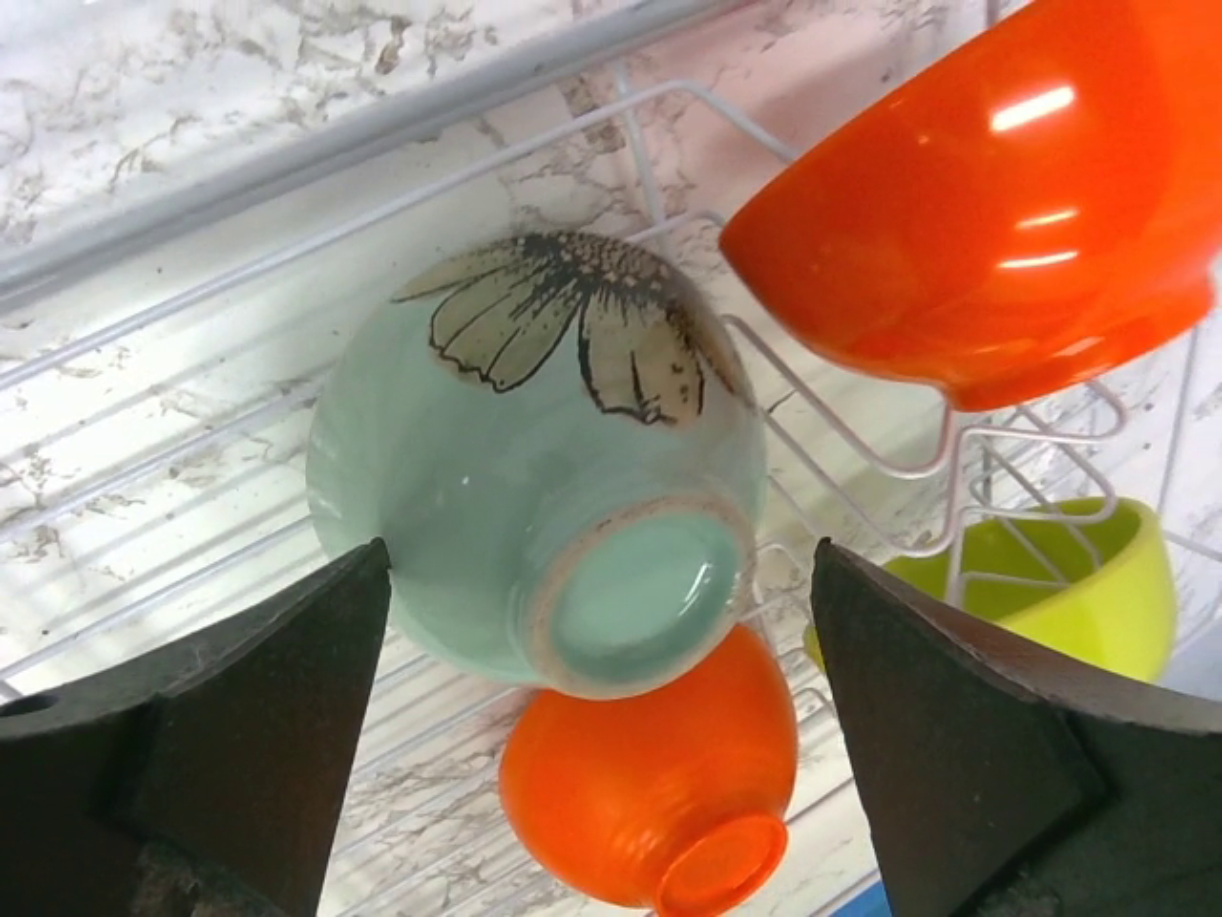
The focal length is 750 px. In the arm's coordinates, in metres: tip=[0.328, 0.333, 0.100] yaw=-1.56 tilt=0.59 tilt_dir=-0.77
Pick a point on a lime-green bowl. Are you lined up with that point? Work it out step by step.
Lime-green bowl: at (1110, 619)
Where the gripper would land: (598, 564)
Gap right in the picture: about 0.134 m
Gap up in the picture: about -0.039 m
Picture right, in the arm's axes = (cos(yaw), sin(yaw)) = (cos(-1.56), sin(-1.56)) = (0.011, -1.000)
Picture up, in the arm's axes = (-sin(yaw), cos(yaw)) = (1.000, 0.011)
Move = gap right * picture right + gap up * picture up = 0.134 * (0.011, -1.000) + (-0.039) * (1.000, 0.011) = (-0.038, -0.134) m
New position = tip + move = (0.328, 0.333) + (-0.038, -0.134) = (0.290, 0.199) m
Distance to move = sqrt((-0.038)^2 + (-0.134)^2) = 0.139 m
Lined up (within 0.02 m)? 0.139 >= 0.02, so no
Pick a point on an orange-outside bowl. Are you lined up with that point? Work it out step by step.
Orange-outside bowl: at (1003, 234)
Where the gripper would land: (598, 564)
Gap right in the picture: about 0.063 m
Gap up in the picture: about 0.063 m
Picture right, in the arm's axes = (cos(yaw), sin(yaw)) = (cos(-1.56), sin(-1.56)) = (0.011, -1.000)
Picture up, in the arm's axes = (-sin(yaw), cos(yaw)) = (1.000, 0.011)
Move = gap right * picture right + gap up * picture up = 0.063 * (0.011, -1.000) + 0.063 * (1.000, 0.011) = (0.064, -0.062) m
New position = tip + move = (0.328, 0.333) + (0.064, -0.062) = (0.392, 0.271) m
Distance to move = sqrt(0.064^2 + (-0.062)^2) = 0.089 m
Lined up (within 0.02 m)? 0.089 >= 0.02, so no
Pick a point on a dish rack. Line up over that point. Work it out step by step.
Dish rack: at (426, 845)
Where the gripper would land: (598, 564)
Gap right in the picture: about -0.033 m
Gap up in the picture: about -0.178 m
Picture right, in the arm's axes = (cos(yaw), sin(yaw)) = (cos(-1.56), sin(-1.56)) = (0.011, -1.000)
Picture up, in the arm's axes = (-sin(yaw), cos(yaw)) = (1.000, 0.011)
Move = gap right * picture right + gap up * picture up = -0.033 * (0.011, -1.000) + (-0.178) * (1.000, 0.011) = (-0.178, 0.031) m
New position = tip + move = (0.328, 0.333) + (-0.178, 0.031) = (0.150, 0.364) m
Distance to move = sqrt((-0.178)^2 + 0.031^2) = 0.181 m
Lined up before moving (within 0.02 m)? 0.181 >= 0.02, so no
